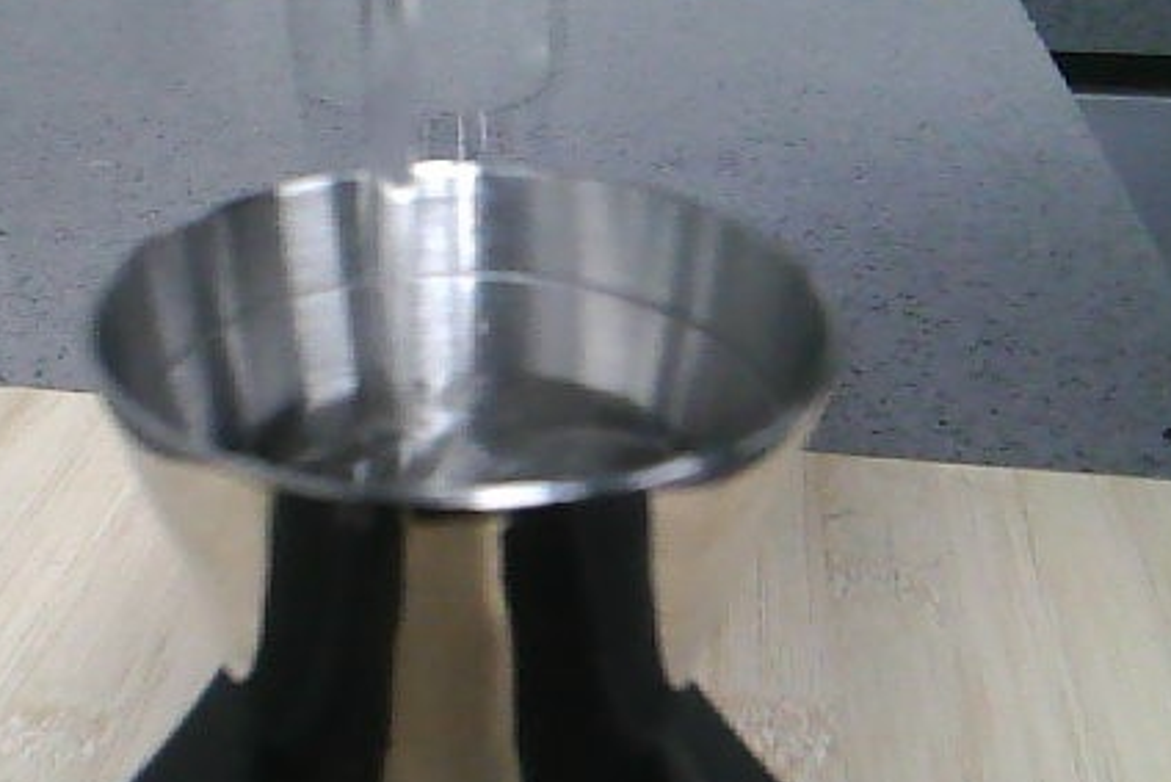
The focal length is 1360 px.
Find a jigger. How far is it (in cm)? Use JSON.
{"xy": [462, 418], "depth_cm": 10.9}
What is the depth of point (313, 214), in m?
0.103
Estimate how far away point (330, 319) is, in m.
0.106
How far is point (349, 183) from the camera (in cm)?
10.3
